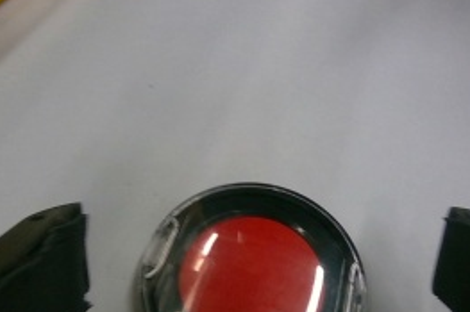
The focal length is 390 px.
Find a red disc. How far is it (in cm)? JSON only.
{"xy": [249, 280], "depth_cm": 10.4}
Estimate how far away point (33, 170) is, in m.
0.13
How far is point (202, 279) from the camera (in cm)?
10.4
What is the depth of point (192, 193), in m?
0.13
